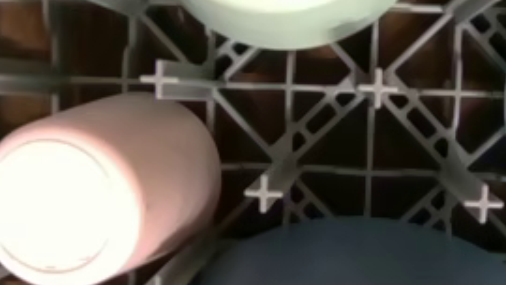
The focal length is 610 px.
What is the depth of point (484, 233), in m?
0.287
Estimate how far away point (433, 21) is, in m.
0.280
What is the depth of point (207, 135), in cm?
27.3
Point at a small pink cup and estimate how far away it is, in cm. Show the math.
Pixel: (98, 186)
Endpoints: (67, 111), (130, 269)
Size in the image = sqrt((130 - 67)^2 + (269 - 111)^2) = 170 px
Physical size ≈ 5.8 cm
Depth = focal length * physical size / size in the image = 610 * 5.8 / 170 = 20.8 cm
